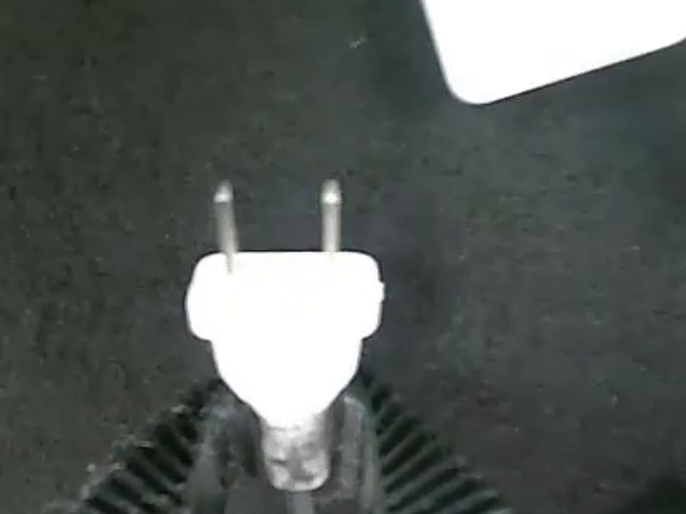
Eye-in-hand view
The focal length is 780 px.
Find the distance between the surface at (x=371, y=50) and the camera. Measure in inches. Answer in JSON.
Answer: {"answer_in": 4.8}
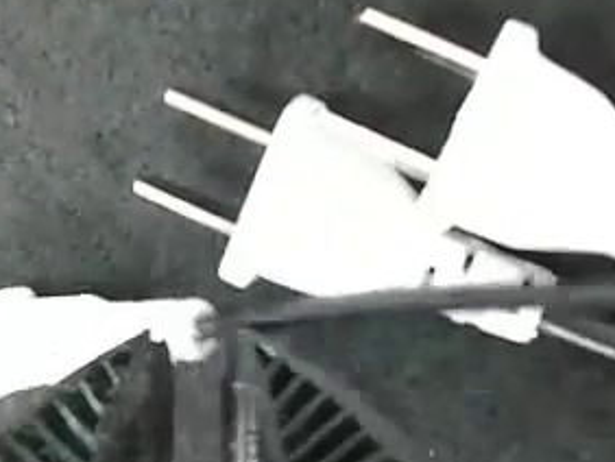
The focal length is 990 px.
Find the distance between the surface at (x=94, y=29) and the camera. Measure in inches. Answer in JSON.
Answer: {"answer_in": 5.4}
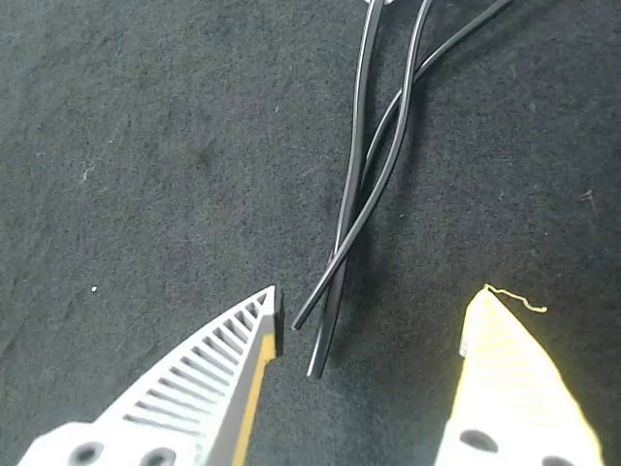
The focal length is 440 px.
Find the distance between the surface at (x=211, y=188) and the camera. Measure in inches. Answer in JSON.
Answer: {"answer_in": 6.9}
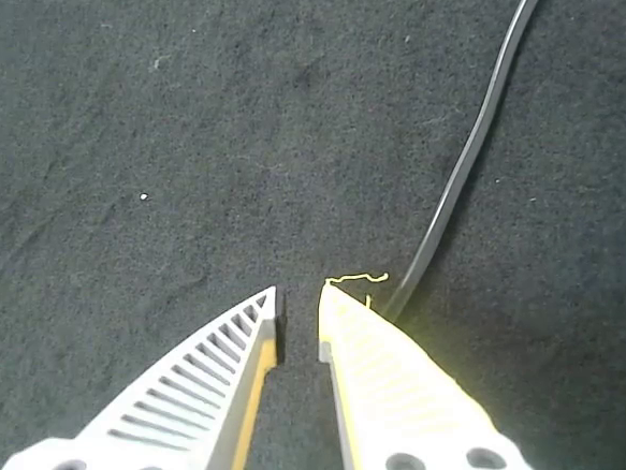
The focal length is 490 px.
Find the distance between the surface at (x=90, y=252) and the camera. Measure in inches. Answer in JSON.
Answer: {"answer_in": 6.7}
